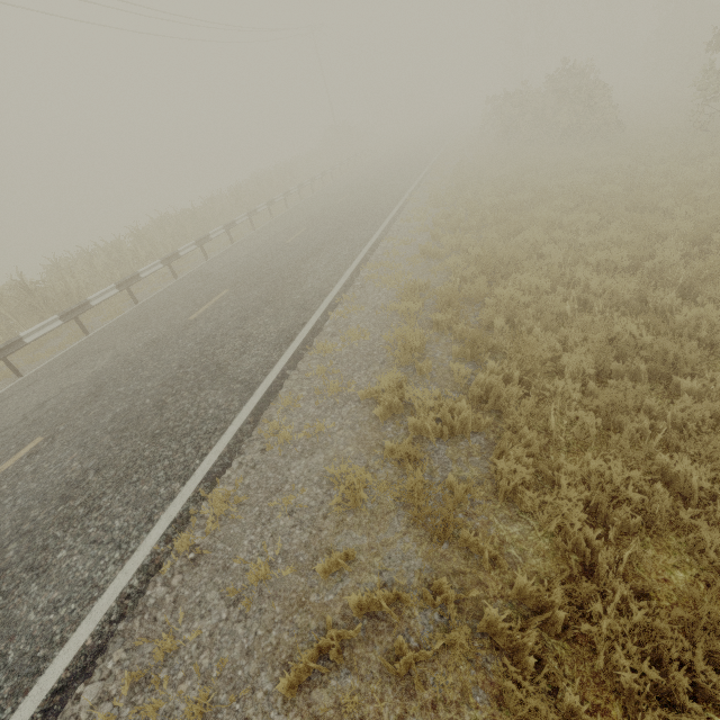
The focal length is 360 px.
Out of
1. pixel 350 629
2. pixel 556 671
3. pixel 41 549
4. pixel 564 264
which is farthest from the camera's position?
pixel 564 264

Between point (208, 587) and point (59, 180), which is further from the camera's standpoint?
point (59, 180)

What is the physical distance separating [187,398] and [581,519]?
5.98 m

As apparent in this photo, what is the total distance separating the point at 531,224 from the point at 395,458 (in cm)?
803

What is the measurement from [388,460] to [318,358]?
2.96 m

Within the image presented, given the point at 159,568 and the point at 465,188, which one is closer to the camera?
the point at 159,568

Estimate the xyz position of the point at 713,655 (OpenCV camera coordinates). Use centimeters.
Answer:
(251, 209, 255)

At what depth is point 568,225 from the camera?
8.84 m

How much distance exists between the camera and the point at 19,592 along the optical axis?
3.92 metres

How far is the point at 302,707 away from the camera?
2.80 metres

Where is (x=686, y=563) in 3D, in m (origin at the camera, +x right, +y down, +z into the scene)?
(2.89, 1.79, 3.18)

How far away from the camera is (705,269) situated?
6.00 meters

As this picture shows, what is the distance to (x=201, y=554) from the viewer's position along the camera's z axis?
13.3 feet

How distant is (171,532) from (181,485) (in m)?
0.65

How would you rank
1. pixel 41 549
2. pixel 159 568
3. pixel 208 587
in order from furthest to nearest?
pixel 41 549 → pixel 159 568 → pixel 208 587

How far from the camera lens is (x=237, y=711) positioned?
2865mm

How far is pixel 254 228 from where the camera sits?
60.4 feet

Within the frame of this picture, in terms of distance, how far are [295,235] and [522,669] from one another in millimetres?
14363

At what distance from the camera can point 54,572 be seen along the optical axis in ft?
13.3

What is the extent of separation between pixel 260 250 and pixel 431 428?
37.7 feet

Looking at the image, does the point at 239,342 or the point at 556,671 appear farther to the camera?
the point at 239,342

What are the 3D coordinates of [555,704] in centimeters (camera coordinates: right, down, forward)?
(143, 253, 264)

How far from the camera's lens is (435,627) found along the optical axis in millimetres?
3051
